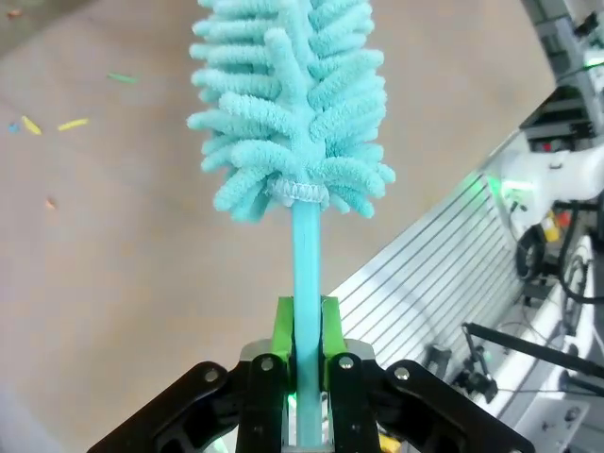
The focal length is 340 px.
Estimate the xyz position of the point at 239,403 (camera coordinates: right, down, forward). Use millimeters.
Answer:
(-21, 56, 102)

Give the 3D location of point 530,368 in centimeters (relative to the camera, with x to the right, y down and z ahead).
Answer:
(62.8, 37.6, 74.3)

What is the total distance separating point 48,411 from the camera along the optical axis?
27.8 centimetres

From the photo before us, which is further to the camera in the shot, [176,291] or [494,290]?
[494,290]

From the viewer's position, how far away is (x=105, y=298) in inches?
12.07

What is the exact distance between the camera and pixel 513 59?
55.5 centimetres

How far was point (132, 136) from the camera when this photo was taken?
12.03 inches

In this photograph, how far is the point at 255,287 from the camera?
0.374 m

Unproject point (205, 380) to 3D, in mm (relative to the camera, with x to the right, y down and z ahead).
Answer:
(-31, 48, 100)

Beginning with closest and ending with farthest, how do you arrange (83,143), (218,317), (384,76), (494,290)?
(83,143), (218,317), (384,76), (494,290)

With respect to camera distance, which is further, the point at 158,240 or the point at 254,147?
the point at 158,240

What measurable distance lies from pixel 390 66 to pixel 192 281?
0.375 meters

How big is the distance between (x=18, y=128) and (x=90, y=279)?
178mm

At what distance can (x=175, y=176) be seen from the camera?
1.077 ft

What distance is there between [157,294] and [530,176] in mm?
783

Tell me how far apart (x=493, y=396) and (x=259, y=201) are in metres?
0.828

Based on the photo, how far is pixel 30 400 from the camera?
26.8cm

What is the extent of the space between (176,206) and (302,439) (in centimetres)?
27.0

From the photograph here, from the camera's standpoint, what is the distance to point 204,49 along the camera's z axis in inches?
4.38

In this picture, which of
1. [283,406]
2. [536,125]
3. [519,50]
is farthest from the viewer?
[536,125]

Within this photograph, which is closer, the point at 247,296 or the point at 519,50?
the point at 247,296

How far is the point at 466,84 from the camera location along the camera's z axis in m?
0.491

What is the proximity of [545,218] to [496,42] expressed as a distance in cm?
49.9
